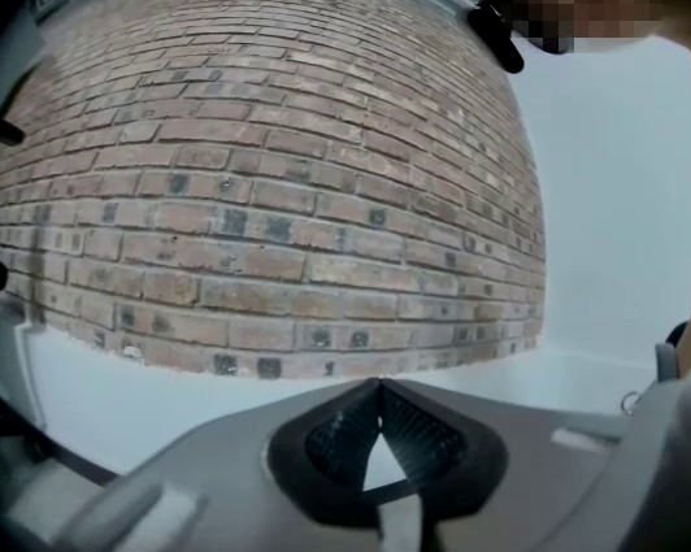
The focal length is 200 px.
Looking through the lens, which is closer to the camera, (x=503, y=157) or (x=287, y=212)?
(x=287, y=212)

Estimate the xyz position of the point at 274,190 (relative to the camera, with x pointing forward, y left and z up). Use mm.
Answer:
(322, 125, 149)

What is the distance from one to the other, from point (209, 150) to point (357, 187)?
0.945ft

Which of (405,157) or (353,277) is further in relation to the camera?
(405,157)

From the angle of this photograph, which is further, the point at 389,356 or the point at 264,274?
the point at 389,356

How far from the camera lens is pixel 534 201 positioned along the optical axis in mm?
554

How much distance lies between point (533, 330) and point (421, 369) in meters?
0.547

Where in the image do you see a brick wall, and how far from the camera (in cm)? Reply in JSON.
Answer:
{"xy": [274, 187], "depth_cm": 32.2}

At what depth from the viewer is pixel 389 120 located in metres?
0.387

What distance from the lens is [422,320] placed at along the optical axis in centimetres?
38.8

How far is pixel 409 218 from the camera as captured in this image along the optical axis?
0.389m

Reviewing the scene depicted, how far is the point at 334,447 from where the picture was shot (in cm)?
6.6

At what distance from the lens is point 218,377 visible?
283 mm

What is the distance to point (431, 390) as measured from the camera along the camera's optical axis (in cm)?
8.5

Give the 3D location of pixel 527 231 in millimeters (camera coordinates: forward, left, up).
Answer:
(522, -651, 168)

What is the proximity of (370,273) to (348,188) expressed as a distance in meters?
0.167

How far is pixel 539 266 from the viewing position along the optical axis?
541 mm

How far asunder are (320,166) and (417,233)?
23.6 cm
